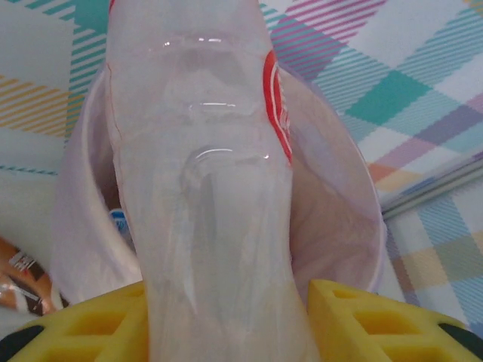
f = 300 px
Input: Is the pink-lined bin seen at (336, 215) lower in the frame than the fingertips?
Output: No.
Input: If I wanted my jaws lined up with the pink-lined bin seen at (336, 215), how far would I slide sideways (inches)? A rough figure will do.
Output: 4 inches to the right.
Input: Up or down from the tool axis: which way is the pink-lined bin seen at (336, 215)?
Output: Down.
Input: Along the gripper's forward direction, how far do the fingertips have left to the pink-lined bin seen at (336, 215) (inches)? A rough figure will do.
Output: ~8 inches.
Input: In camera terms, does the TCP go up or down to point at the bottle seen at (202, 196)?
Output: Up.
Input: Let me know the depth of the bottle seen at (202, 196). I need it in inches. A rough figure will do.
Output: ~3 inches.
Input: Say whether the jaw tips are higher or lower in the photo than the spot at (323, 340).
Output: Higher.
